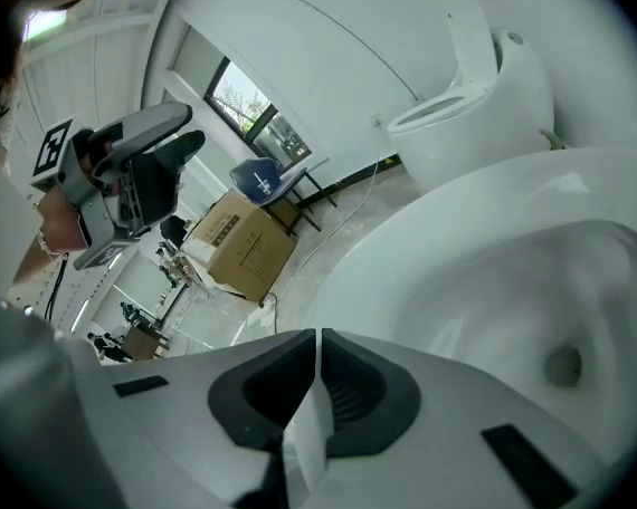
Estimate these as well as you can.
Operator: In terms of distance from the camera, does the point at (402, 169) exceed the point at (300, 309)? Write 1 for yes and 0 for no.
Robot: 1
Operator: In terms of distance from the camera, does the point at (236, 303) exceed the point at (286, 107)? Write 1 for yes and 0 for no.
Robot: 1
Operator: In terms of distance from the camera, does the point at (294, 255) exceed the point at (373, 199)? Write 1 for yes and 0 for no.
Robot: 1
